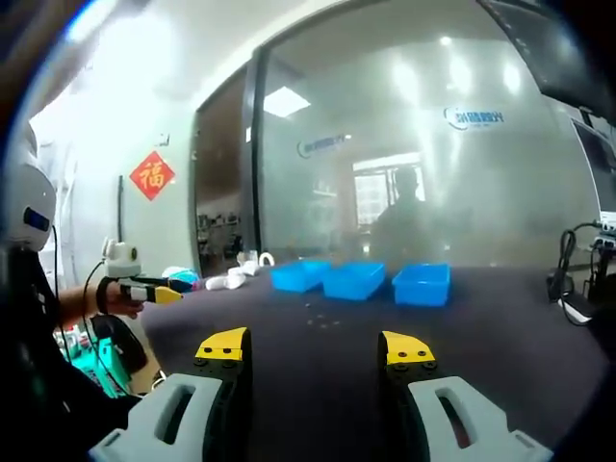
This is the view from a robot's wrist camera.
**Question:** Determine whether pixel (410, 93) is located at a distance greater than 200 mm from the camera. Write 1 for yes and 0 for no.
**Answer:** 1

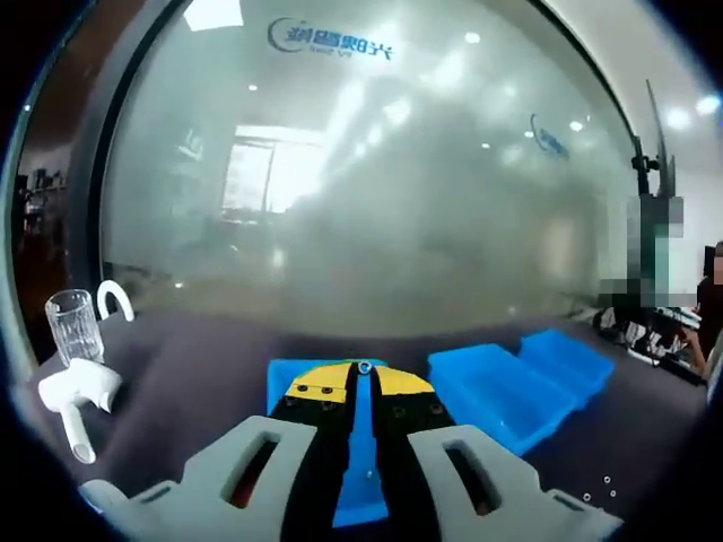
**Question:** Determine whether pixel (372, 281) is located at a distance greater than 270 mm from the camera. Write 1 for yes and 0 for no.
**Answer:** 1

